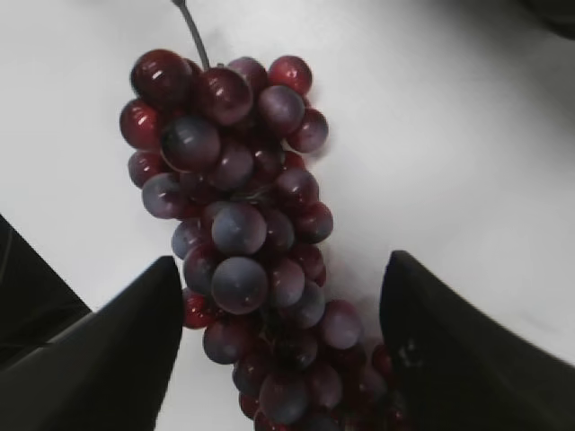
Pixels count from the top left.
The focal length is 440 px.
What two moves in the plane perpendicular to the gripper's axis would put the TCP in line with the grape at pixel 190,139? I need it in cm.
2.4 cm to the left / 4.0 cm up

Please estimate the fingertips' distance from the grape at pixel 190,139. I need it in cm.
approx. 4.8 cm

